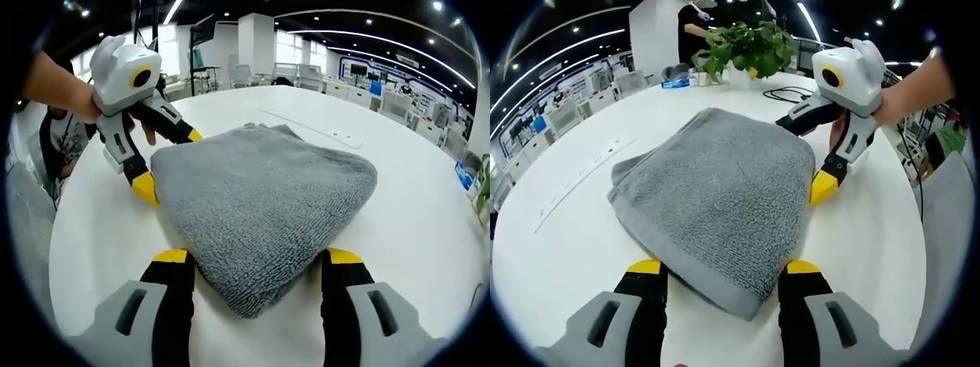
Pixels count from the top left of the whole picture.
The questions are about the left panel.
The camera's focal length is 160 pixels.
### Now determine: the towel at (260, 191) or the pale strip at (314, 126), which is farther from the camera?
the pale strip

### What's the camera depth reading for the surface at (226, 197) (mm)? No need to be exact.
120 mm

### Q: distance between the surface at (184, 223) and the pale strip at (314, 126) (mm)? No need to be exact.
352 mm

### How distant is the towel at (260, 191) from the surface at (297, 307) (mm)? No need to be exact.
95 mm

### From the camera's point of view, which is nearer: the surface at (249, 306) or the surface at (297, 307)?
the surface at (249, 306)

